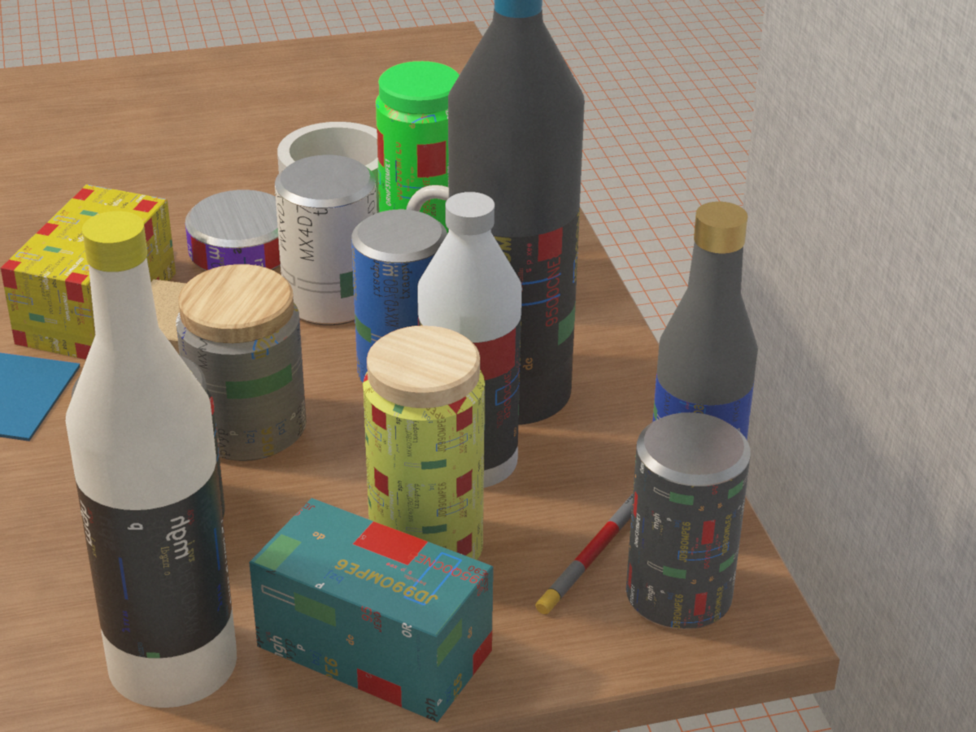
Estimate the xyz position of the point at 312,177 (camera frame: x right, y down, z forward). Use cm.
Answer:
(-12.9, -13.8, 128.1)

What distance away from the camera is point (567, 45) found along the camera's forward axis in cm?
334.3

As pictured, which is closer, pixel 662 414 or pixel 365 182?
pixel 662 414

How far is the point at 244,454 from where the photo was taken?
3.863 feet

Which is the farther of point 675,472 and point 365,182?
point 365,182

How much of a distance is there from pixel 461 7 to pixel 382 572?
8.590 ft

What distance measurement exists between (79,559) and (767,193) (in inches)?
40.61

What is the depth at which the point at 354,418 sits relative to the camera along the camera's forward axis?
122.8cm

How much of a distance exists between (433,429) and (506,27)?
25.8 cm

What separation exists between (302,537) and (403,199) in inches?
16.61

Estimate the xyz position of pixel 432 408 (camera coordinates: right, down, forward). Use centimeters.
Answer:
(-3.2, 2.5, 101.1)

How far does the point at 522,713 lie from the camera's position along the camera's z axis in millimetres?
1005

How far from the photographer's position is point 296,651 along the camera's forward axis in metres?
1.029

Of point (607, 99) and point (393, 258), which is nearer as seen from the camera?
point (393, 258)

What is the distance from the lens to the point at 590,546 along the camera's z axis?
1106 mm

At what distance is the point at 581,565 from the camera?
1094 mm

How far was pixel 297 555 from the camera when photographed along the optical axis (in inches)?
39.72
